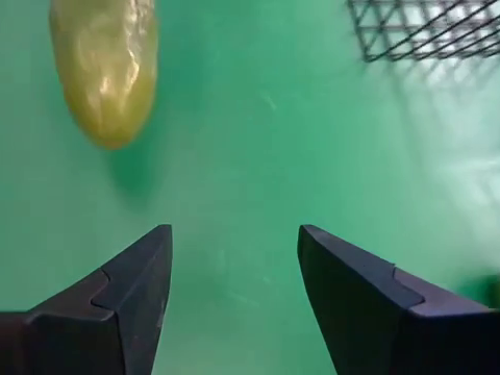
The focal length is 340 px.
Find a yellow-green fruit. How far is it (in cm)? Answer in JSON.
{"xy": [103, 29], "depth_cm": 17.2}
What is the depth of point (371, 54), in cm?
29.3
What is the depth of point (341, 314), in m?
0.080
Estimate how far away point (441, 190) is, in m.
0.273
